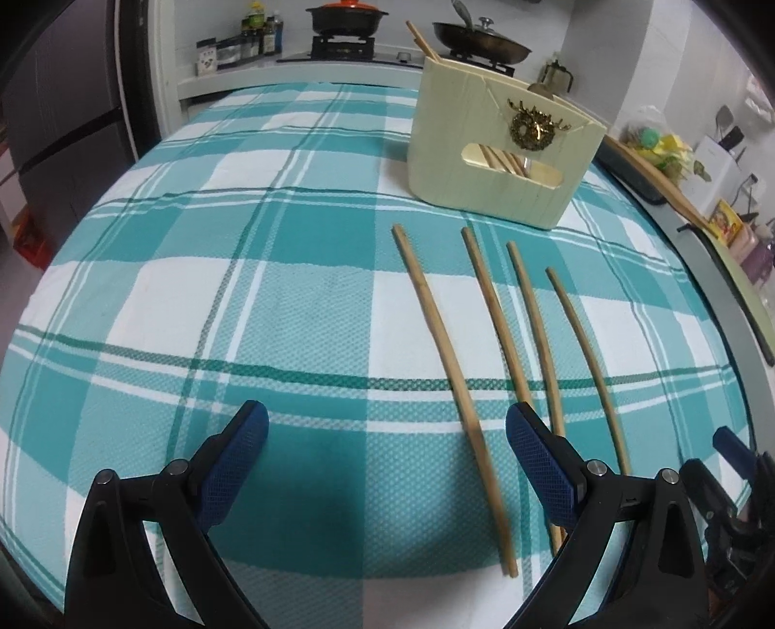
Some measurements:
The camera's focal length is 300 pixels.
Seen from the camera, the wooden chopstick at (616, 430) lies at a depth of 13.9 centimeters.
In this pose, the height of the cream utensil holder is 12.0 centimeters.
